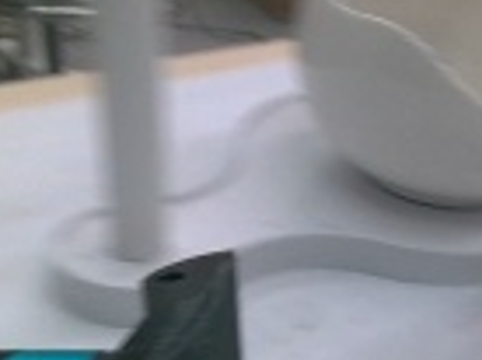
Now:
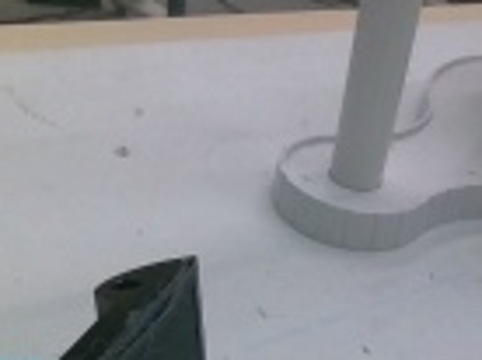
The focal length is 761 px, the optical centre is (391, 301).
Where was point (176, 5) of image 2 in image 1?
[54, 61]
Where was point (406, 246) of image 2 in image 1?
hidden
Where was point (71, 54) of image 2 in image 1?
out of view
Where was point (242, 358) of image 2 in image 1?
out of view
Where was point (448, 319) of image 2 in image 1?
out of view
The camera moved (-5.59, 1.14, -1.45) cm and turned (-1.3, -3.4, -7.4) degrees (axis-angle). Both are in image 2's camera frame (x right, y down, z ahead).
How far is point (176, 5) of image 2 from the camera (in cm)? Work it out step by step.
Same point in image 1: (54, 61)
Lens distortion: small
Corrected for the turn = (54, 61) rotated by (1.3, 3.4, 7.4) degrees = (138, 10)
Disparity in x = 138 - 176 = -38 px
Pixels from centre = 138 - 391 = -253 px
Depth = (focal length · move right - pixels from centre · move ahead) / disparity = (761 · (-5.59) - (-253) · (-1.45)) / (-38) = (-4253.99 - 366.85) / (-38) = -4620.84 / (-38) = 121.6 cm
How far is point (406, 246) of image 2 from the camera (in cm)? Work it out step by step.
Same point in image 1: hidden, so can't triangulate
Depth by eye ≈ 28.2 cm
